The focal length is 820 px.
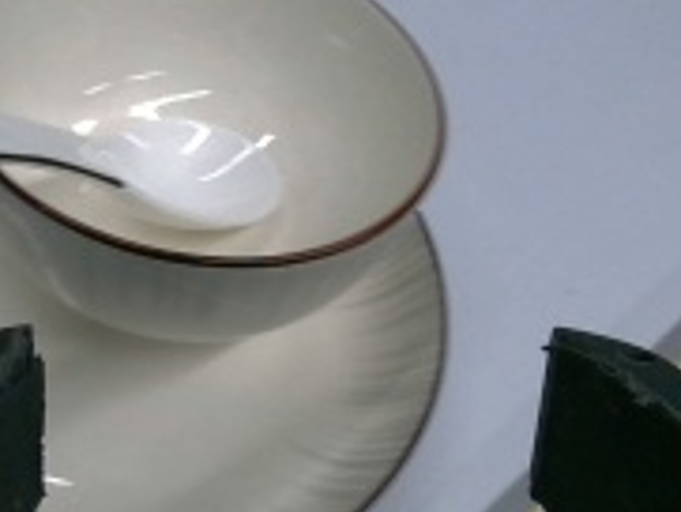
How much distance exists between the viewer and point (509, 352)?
0.263 m

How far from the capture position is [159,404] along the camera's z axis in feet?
0.676

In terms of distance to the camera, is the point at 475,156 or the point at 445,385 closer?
the point at 445,385

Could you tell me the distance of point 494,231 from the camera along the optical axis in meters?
0.295

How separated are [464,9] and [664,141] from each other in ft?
0.327

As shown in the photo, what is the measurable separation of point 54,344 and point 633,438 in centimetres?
16.1

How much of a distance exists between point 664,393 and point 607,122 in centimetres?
28.2

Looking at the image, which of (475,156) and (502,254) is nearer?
(502,254)

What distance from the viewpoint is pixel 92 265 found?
0.518ft

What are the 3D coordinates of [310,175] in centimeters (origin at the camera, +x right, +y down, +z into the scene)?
(-0.9, -2.2, 23.0)

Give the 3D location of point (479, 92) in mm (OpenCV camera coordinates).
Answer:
(53, -64, 341)

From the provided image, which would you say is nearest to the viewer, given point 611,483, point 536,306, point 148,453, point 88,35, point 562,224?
point 611,483

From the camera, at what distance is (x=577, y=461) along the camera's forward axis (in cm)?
9.3

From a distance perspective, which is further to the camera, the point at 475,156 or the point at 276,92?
the point at 475,156

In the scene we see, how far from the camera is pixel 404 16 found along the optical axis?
1.185 feet

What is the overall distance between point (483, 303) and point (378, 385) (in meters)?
0.070

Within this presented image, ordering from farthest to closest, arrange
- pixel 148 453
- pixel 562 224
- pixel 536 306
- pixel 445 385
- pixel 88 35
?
pixel 562 224
pixel 536 306
pixel 445 385
pixel 88 35
pixel 148 453

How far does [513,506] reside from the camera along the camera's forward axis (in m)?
0.226

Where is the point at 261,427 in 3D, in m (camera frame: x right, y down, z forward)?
(-0.021, 0.045, 0.210)

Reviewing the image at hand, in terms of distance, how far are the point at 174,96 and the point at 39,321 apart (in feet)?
0.243

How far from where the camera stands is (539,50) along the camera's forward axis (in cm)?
36.9

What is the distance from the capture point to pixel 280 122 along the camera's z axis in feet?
0.767

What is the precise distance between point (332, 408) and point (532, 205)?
12.9 centimetres
